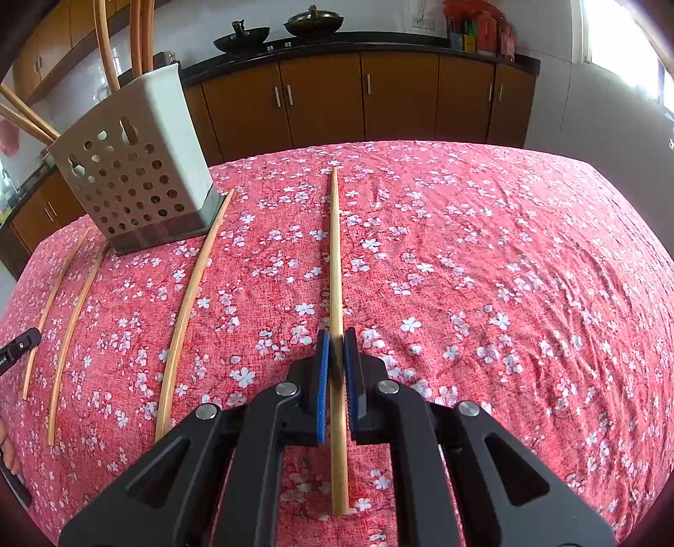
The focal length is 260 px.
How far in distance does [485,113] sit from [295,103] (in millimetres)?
1083

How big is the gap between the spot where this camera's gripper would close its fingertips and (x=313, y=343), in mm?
13

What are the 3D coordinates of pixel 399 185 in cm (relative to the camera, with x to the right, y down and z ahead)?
(5.7, -8.0, 22.3)

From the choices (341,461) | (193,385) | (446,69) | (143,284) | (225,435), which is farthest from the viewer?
(446,69)

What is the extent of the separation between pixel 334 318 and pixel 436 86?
4.699 ft

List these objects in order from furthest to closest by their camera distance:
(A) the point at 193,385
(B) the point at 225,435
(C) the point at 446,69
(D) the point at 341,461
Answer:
(C) the point at 446,69 > (A) the point at 193,385 > (D) the point at 341,461 > (B) the point at 225,435

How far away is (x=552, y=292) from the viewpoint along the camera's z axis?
0.437 ft

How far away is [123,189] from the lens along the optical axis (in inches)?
5.90

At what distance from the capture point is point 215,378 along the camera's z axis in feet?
0.395

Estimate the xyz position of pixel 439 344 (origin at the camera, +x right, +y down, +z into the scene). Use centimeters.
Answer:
(5.3, 3.7, 12.4)

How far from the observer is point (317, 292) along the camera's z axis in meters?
0.153

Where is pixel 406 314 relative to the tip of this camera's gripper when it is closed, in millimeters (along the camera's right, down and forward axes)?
(37, -14, 8)

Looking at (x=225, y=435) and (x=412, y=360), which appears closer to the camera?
(x=225, y=435)

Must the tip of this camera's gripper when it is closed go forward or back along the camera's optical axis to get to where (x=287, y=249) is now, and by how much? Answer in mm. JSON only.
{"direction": "forward", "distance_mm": 49}

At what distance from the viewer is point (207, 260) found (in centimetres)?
17.8

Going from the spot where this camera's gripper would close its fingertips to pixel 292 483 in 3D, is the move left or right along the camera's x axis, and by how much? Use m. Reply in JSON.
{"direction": "left", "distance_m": 0.021}

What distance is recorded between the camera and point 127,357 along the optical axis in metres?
0.127

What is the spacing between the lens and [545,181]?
0.765ft

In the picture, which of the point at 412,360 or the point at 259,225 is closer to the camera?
the point at 412,360

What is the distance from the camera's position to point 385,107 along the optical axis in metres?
1.108

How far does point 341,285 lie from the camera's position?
15.4 centimetres

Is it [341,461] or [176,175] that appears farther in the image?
[176,175]

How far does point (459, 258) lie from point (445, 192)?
0.082 m

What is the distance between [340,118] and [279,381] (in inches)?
51.71

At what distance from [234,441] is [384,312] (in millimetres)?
100

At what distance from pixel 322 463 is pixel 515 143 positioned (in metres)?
1.965

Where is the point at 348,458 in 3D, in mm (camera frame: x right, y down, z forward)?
(5, 81, 93)
